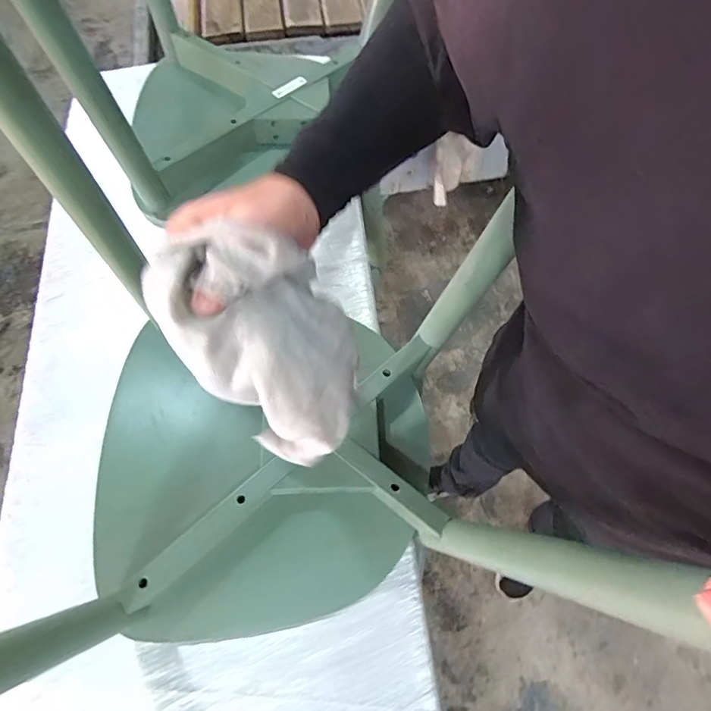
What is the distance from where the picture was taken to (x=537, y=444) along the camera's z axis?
475 mm

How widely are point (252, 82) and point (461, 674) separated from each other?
4.218 feet

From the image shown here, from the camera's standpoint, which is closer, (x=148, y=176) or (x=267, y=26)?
(x=148, y=176)

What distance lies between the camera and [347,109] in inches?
12.60

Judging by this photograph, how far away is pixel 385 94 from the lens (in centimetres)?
33.2

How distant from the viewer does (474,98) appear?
0.30 meters

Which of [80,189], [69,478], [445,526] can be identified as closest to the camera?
[80,189]

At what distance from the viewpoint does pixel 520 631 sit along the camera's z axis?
1.09m

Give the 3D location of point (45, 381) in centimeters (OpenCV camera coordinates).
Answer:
(-44.4, 3.8, 64.9)

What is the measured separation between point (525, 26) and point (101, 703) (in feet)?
2.25

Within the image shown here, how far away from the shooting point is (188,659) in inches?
19.58

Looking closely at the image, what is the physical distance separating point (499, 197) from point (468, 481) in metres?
1.02

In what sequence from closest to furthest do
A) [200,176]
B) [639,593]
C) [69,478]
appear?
[639,593] < [69,478] < [200,176]

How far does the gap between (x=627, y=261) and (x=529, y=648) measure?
1.19 meters

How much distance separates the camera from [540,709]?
1.03 metres

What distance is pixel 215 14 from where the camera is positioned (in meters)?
1.11

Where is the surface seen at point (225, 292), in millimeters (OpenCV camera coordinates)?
(-75, -36, 261)

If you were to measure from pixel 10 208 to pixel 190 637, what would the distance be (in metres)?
1.83

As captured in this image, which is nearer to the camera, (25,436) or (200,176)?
(25,436)

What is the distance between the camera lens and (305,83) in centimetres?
75.5

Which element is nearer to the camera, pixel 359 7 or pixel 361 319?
pixel 361 319

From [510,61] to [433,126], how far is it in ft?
0.36

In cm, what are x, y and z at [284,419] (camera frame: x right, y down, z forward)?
(-4.5, 4.1, 28.9)
